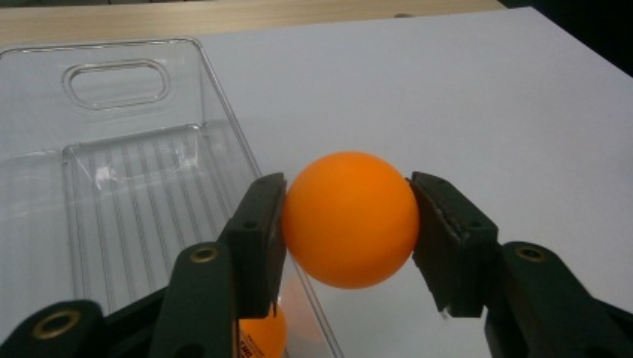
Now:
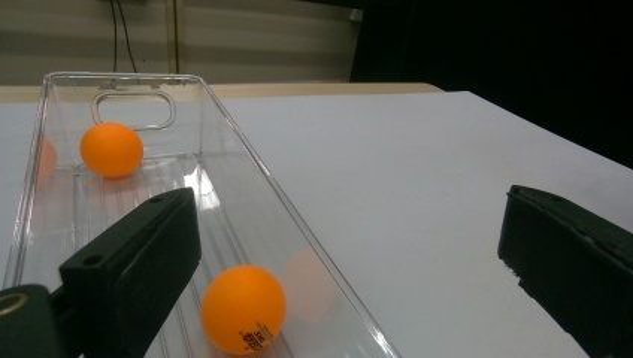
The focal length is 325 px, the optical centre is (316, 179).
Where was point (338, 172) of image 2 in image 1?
[363, 144]
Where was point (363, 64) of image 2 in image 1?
out of view
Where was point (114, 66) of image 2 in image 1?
out of view
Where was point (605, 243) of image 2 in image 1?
on the gripper
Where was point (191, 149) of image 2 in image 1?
[194, 120]
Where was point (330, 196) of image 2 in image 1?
hidden
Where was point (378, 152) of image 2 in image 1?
[412, 113]
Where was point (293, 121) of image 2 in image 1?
[314, 66]
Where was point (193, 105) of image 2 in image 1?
[190, 72]
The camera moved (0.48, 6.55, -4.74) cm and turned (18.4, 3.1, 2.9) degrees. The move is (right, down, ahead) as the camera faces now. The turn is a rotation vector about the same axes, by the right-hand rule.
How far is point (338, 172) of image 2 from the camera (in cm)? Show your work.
Same point in image 1: (363, 144)
Lens distortion: small
Without the rotation = (363, 144) rotated by (-18.4, -3.1, -2.9) degrees = (346, 248)
Parallax in y = 248 - 172 = 76 px
Pixels from centre = 248 - 179 = 69 px
Depth = (focal length × move down - pixels from centre × move ahead) / parallax = (325 × 6.55 - 69 × (-4.74)) / 76 = (2128.75 - (-327.06)) / 76 = 2455.81 / 76 = 32.3 cm
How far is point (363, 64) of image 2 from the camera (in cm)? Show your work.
Same point in image 1: out of view, so can't triangulate
Estimated depth ≈ 142.7 cm
